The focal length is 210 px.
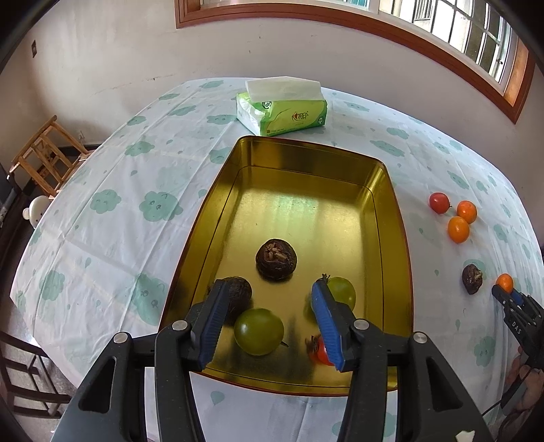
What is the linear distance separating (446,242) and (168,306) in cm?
32.8

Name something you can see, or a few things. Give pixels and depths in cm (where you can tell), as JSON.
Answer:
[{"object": "gold tin tray", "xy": [388, 218], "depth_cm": 19.4}, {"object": "wooden chair", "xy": [44, 156]}, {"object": "red tomato", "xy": [320, 350]}, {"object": "green tissue pack", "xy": [286, 105], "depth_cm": 27.5}]

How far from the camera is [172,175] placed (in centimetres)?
25.7

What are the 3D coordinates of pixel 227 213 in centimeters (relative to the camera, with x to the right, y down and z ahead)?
(-4.6, -1.9, 22.3)

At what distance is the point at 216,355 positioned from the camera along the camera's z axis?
145 millimetres

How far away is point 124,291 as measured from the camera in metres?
0.168

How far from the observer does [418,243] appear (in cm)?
21.2

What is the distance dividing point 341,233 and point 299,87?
239 mm

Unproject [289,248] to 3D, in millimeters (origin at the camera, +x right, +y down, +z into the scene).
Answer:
(17, 15, 182)

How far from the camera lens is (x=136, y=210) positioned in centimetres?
22.3

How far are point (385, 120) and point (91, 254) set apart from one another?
0.609 metres

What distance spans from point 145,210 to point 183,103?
1.089 ft

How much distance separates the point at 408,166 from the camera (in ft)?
0.971

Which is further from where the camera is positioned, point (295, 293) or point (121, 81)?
point (121, 81)

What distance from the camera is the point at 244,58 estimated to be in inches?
23.92

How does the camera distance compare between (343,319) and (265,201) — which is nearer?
(343,319)

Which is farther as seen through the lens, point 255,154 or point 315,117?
point 315,117

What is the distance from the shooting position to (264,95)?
262 millimetres
